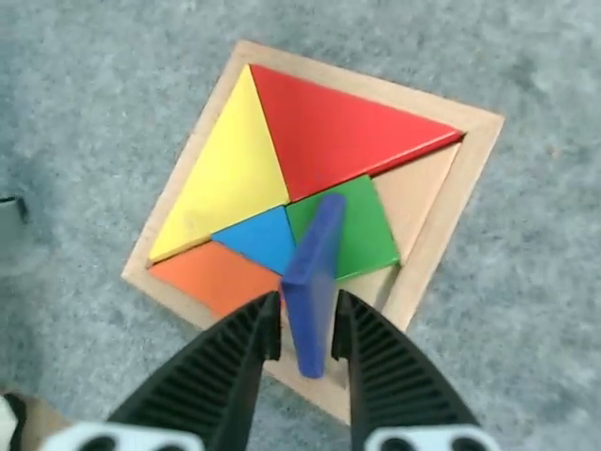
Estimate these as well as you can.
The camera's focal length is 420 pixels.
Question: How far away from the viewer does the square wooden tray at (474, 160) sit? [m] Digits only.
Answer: 0.150

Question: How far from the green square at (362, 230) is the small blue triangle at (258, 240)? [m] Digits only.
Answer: 0.042

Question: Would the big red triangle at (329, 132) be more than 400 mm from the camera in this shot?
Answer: No

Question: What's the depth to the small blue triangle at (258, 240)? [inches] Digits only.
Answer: 6.7

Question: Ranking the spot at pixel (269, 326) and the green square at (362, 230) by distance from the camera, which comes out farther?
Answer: green square at (362, 230)

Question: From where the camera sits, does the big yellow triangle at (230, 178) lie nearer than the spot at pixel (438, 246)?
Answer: No

